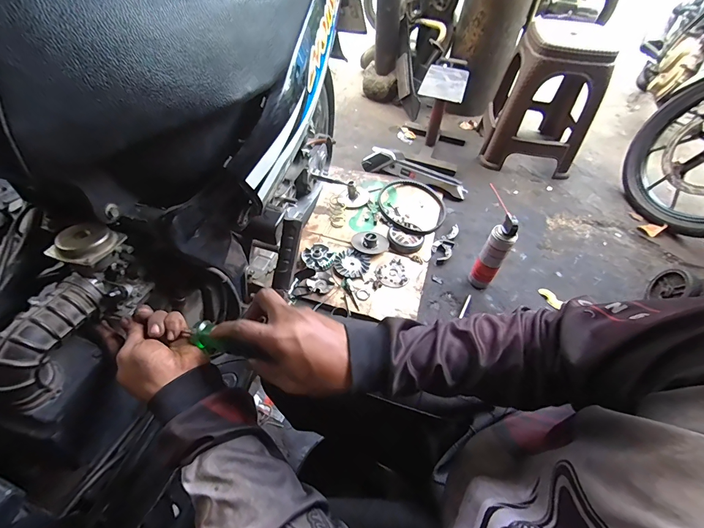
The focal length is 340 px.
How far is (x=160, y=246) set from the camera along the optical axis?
0.444 metres

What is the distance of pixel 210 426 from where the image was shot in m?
0.328

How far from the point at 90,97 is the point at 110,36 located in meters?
0.051

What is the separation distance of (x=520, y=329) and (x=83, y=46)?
44.7 cm

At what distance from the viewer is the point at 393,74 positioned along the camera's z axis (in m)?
1.664

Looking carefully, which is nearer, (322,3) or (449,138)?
(322,3)

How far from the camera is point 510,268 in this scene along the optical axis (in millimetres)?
1081

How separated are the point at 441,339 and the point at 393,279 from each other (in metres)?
0.671

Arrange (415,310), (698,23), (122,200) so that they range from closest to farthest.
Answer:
(122,200) → (415,310) → (698,23)

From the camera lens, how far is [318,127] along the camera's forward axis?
1.053 meters

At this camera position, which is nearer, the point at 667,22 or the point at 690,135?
the point at 690,135

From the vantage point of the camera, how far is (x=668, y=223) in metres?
1.164

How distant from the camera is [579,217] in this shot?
4.091ft

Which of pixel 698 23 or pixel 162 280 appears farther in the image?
pixel 698 23

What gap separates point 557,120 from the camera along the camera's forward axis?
1504 millimetres

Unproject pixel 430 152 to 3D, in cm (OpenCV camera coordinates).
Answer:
(31.9, -45.3, 140.2)

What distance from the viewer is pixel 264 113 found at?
41.8cm

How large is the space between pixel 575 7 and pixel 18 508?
300.0cm

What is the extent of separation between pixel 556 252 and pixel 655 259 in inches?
12.12

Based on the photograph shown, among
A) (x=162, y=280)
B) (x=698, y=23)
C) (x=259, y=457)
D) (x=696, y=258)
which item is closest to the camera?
(x=259, y=457)

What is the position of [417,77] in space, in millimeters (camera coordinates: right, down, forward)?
(307, -878, 1619)

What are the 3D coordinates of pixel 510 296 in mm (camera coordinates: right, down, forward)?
(476, 99, 1034)

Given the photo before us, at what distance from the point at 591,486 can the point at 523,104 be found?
1.389 m
